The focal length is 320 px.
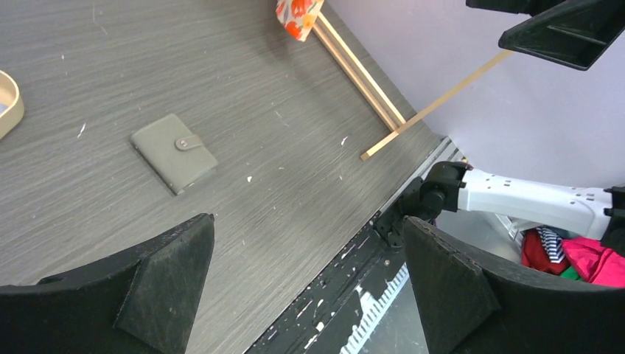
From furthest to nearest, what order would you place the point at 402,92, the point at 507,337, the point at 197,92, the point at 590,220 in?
1. the point at 402,92
2. the point at 197,92
3. the point at 590,220
4. the point at 507,337

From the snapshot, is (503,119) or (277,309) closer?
(277,309)

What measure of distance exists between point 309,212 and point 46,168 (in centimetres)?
37.2

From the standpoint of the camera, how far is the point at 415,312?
572mm

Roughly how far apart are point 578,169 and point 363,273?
0.559m

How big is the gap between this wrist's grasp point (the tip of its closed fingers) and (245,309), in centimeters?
34.7

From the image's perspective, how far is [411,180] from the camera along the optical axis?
2.361ft

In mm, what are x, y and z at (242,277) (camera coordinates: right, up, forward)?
(-101, -141, 456)

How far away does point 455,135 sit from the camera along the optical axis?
0.844 metres

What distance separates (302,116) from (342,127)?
0.094 metres

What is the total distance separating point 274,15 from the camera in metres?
0.717

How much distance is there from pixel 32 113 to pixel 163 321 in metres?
0.466

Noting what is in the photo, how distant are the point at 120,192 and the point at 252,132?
229mm

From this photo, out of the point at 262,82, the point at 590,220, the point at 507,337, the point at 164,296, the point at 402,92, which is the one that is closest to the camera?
the point at 507,337

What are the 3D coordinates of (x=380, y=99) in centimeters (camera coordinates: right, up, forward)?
(15.7, 18.2, 73.0)

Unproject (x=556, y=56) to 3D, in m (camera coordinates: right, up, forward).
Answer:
(0.216, 0.109, 0.279)

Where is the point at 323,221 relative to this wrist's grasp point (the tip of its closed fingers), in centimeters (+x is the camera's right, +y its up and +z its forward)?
(2.1, -5.7, 41.1)

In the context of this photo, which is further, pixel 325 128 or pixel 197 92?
pixel 325 128

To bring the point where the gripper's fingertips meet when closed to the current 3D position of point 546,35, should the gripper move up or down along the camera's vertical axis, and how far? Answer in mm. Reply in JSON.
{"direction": "up", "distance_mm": 141}

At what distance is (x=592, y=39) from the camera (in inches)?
10.33

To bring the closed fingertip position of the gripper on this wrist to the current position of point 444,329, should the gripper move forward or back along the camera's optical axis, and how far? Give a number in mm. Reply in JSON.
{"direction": "back", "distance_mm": 48}

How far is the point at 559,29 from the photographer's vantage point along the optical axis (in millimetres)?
264

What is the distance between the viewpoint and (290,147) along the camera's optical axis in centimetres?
59.0

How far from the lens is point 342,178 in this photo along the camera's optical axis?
621 mm

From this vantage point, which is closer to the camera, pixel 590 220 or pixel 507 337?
pixel 507 337

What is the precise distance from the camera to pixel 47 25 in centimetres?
46.5

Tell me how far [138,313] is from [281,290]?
41.4cm
